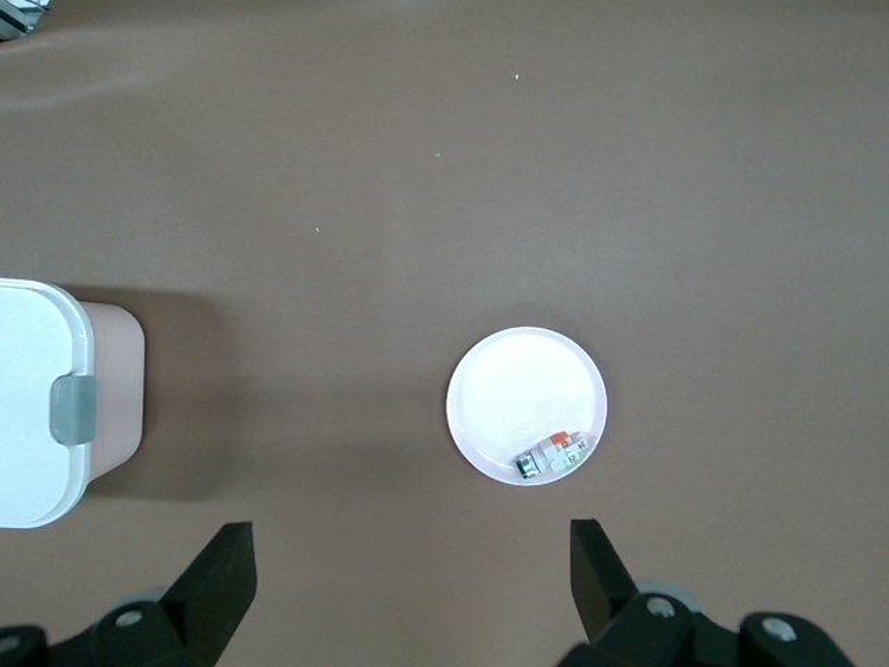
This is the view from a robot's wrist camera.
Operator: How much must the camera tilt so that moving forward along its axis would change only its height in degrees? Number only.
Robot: 3
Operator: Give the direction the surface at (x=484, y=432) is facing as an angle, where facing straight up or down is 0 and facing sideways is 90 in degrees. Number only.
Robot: 1
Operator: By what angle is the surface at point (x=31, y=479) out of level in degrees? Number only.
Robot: 1
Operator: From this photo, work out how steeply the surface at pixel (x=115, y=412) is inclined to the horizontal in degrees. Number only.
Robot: 80
